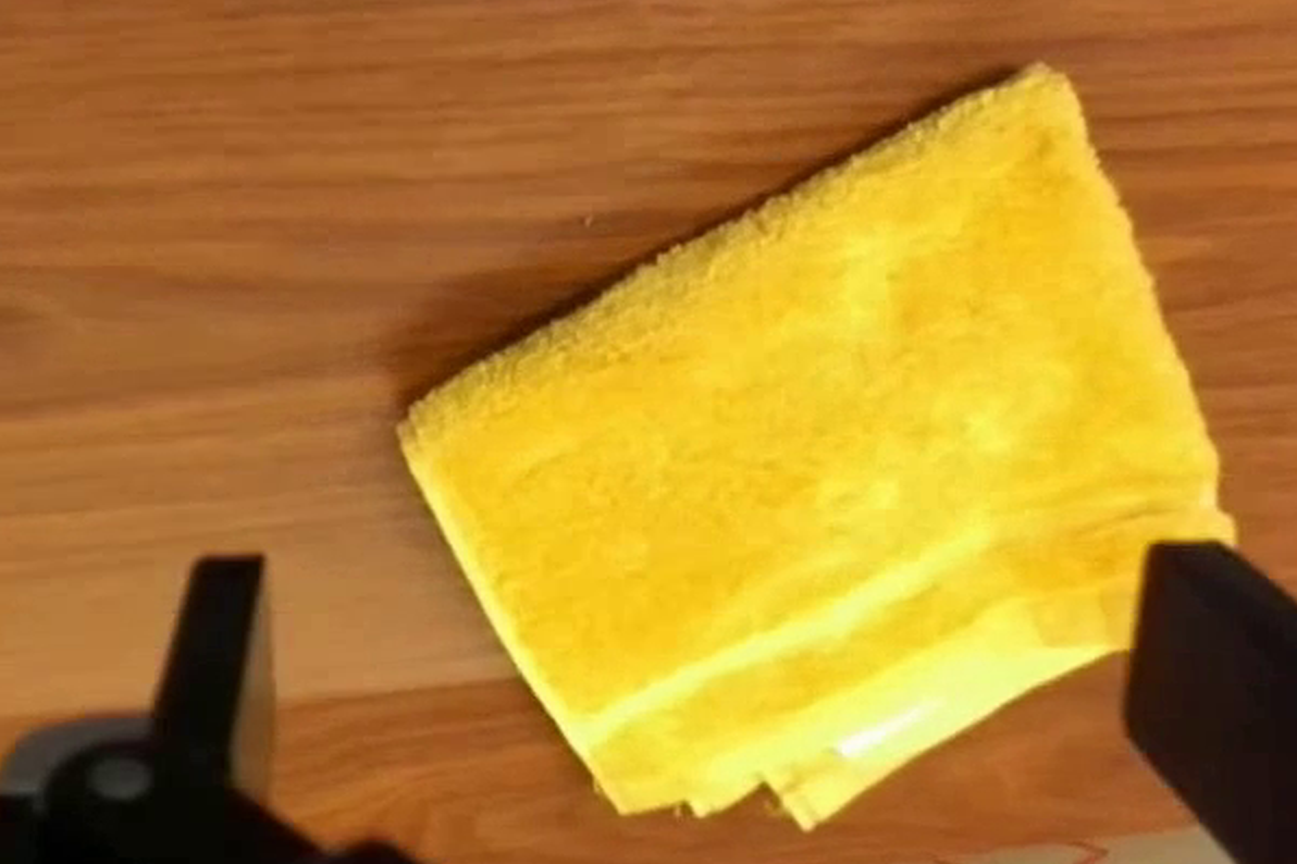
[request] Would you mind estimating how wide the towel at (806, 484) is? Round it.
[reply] Somewhere near 0.19 metres.
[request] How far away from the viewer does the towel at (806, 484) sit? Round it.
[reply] About 0.42 metres.
